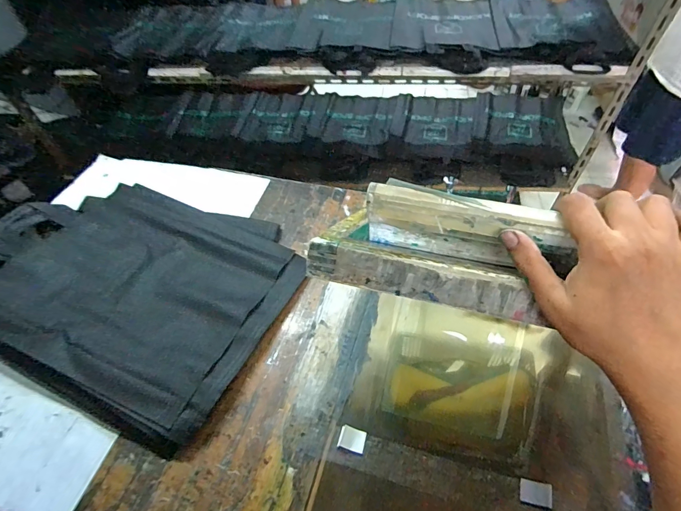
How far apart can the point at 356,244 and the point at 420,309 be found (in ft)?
1.209

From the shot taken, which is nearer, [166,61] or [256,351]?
[256,351]

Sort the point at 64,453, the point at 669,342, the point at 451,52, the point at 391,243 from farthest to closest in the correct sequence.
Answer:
1. the point at 451,52
2. the point at 64,453
3. the point at 391,243
4. the point at 669,342

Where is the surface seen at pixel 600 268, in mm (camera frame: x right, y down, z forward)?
(182, 9, 257)

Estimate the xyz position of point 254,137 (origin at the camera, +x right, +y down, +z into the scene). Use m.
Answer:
(-0.372, -0.514, 1.680)

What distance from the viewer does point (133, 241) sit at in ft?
2.578

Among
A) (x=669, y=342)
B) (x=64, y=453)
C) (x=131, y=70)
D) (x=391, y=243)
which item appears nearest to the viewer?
(x=669, y=342)

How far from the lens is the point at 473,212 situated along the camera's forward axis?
0.303 m

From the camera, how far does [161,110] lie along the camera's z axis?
5.593 ft

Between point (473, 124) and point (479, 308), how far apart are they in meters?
1.448

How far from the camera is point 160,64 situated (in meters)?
1.441

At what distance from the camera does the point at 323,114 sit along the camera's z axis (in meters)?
1.752

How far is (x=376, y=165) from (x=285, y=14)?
733mm

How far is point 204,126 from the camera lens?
173.0 centimetres

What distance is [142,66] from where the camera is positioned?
1420 millimetres

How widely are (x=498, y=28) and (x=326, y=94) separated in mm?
831

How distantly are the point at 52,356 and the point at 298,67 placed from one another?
3.345ft

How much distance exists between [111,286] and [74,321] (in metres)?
0.085

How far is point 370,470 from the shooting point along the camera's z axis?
0.533 metres

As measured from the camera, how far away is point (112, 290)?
28.06 inches

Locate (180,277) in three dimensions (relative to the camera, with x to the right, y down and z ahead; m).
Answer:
(-0.301, 0.042, 0.738)

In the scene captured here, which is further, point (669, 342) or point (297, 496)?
point (297, 496)

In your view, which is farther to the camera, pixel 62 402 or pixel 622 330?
pixel 62 402
